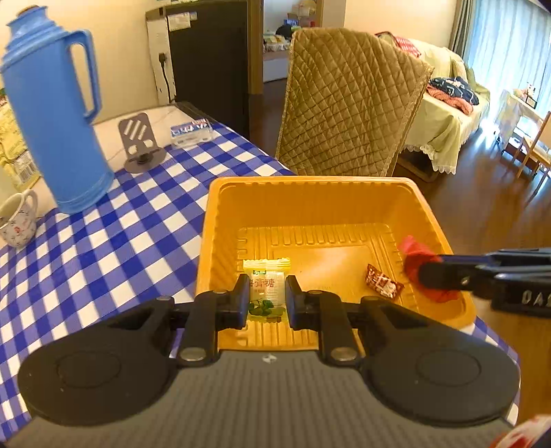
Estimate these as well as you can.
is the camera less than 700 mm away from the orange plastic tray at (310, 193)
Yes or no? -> Yes
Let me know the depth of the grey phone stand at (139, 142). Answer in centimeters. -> I'd say 40.1 cm.
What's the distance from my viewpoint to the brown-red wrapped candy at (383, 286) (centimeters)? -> About 26.8 cm.
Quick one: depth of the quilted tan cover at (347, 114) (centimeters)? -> Depth: 68.7 cm.
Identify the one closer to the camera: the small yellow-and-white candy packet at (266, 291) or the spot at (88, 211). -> The small yellow-and-white candy packet at (266, 291) is nearer.
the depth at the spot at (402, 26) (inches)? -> Roughly 64.5 in.
